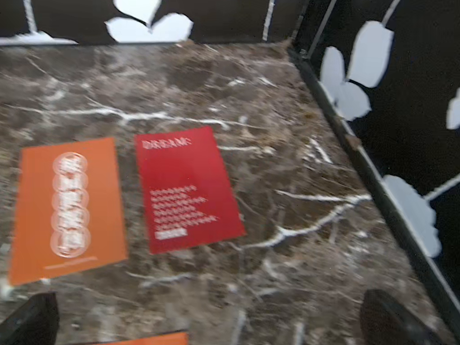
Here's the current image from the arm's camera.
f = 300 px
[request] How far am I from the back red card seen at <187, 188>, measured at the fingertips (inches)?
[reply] 9.8 inches
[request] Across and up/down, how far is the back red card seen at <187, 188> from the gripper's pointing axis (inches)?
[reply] left: 0.8 inches, down: 4.6 inches
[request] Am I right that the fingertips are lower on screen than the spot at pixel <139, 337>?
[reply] no
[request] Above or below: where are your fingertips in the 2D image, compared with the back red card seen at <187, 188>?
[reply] below
